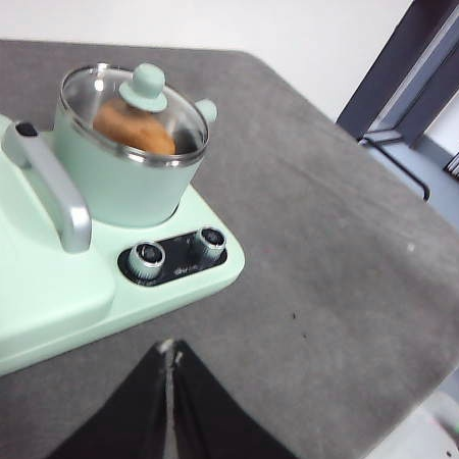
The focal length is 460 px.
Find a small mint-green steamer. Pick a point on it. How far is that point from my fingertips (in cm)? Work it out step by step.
Where the fingertips would meet: pixel (173, 356), depth ≈ 12.3 cm
Small mint-green steamer: pixel (134, 188), depth ≈ 43.7 cm
Forward = object depth - fingertip depth = 43.7 - 12.3 = 31.4 cm
Right of the fingertips ≈ -3.5 cm
Down from the fingertips ≈ -8.4 cm
Distance = √(forward² + right² + down²) = √(31.4² + (-3.5)² + (-8.4)²) = 32.7 cm
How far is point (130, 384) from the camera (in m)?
0.097
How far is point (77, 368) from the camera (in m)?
0.414
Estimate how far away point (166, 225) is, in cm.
49.9
